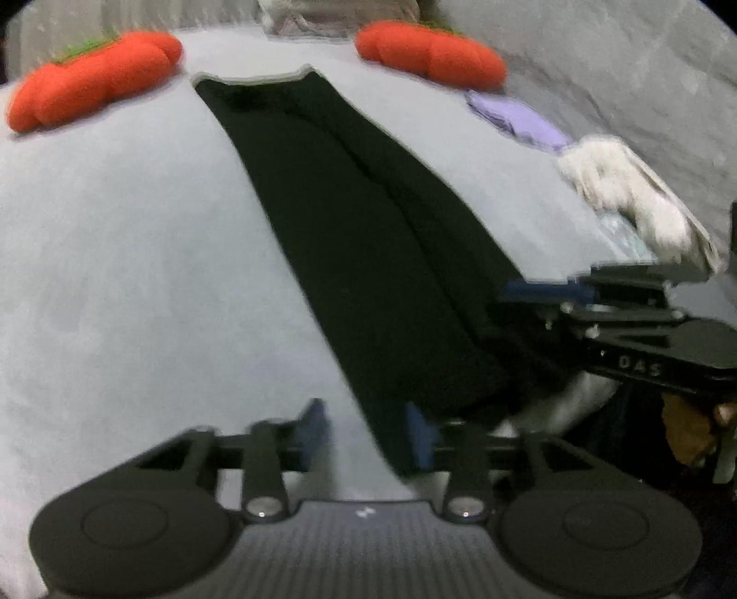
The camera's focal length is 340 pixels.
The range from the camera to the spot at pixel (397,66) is 61.5 cm.
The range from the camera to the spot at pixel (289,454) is 9.0 cm.
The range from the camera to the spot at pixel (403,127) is 42.0 cm.
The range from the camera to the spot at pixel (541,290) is 16.9 cm.
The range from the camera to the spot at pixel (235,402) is 16.7 cm.
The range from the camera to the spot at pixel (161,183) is 25.7 cm.
